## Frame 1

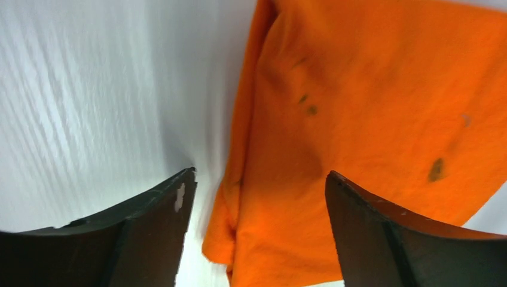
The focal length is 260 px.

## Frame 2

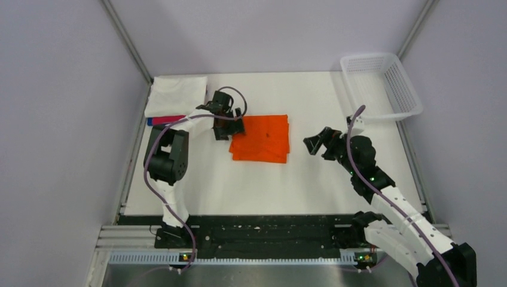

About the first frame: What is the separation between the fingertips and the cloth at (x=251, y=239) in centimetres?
Looks like 5.1cm.
